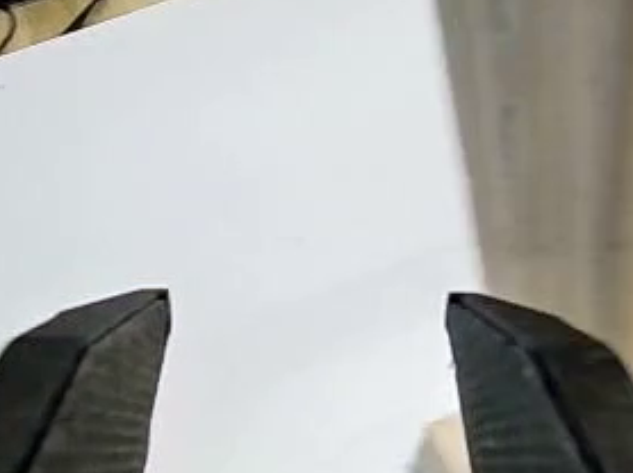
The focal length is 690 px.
Input: Farther one, the spot at (347, 465) or the spot at (99, 23)?
Output: The spot at (99, 23) sits farther back.
Input: Farther one, the spot at (604, 262) or the spot at (140, 55)?
Output: The spot at (140, 55) sits farther back.
Input: Farther one, the spot at (520, 353) or the spot at (199, 230)?
Output: The spot at (199, 230) sits farther back.
Input: Report the depth value at the spot at (110, 17). Round it.
Output: The spot at (110, 17) sits about 46 cm away.
Input: how far between the spot at (199, 230) and the spot at (110, 17)
Round it.
Output: It's about 22 cm.
Input: need distance the spot at (520, 353) to the spot at (604, 262)
Round it.
Output: About 4 cm, straight-line.
